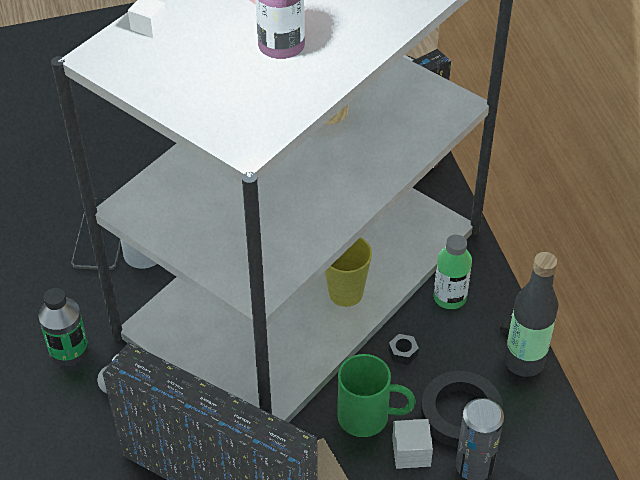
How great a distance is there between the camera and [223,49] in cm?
144.5

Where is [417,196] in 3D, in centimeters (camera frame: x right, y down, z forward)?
(16.0, -7.1, 200.7)

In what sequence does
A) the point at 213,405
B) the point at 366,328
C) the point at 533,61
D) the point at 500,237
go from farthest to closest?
the point at 500,237 → the point at 533,61 → the point at 366,328 → the point at 213,405

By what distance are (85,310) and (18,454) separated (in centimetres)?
26.0

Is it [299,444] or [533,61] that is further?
[533,61]

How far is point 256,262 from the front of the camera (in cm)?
140.6

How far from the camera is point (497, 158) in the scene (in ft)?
8.138

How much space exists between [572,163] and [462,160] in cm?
60.5

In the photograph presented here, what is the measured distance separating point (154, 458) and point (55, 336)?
9.50 inches

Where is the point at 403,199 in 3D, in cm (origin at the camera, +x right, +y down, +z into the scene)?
(13.6, -6.6, 200.3)

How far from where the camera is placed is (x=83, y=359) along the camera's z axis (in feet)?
5.968

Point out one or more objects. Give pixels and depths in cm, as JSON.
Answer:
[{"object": "block", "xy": [147, 17], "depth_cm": 143.7}, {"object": "box", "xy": [199, 426], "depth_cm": 151.3}]

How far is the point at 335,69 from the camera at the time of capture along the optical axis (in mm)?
1421

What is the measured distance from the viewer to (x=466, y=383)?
176.3 cm

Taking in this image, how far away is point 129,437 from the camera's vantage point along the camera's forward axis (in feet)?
5.426

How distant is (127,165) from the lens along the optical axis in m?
2.080

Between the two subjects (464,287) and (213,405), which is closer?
(213,405)

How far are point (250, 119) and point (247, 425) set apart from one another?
0.387 metres
